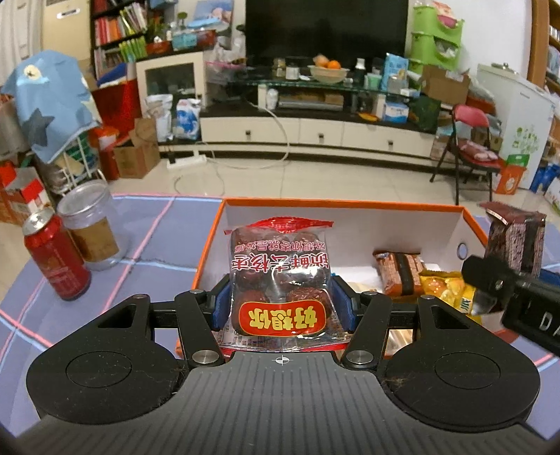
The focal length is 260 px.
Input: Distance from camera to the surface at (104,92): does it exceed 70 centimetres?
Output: Yes.
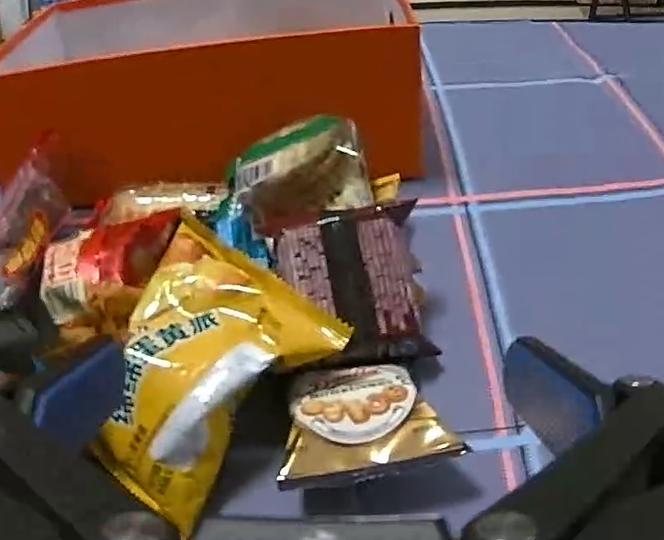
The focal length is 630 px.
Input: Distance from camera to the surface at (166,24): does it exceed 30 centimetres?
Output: Yes.
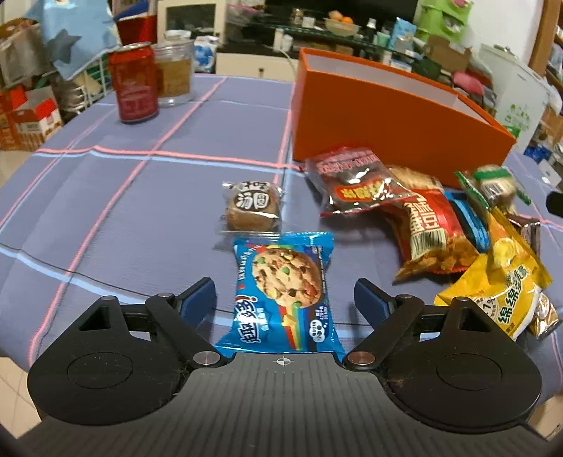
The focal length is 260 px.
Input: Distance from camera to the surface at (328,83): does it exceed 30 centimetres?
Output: No.
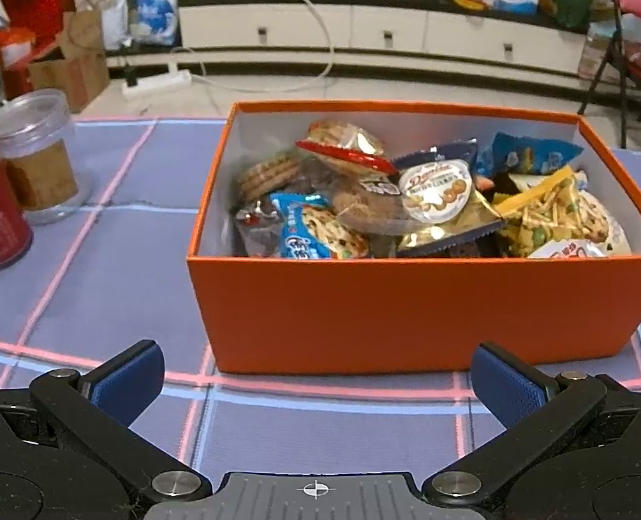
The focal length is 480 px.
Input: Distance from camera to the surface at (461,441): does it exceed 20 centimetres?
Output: Yes.
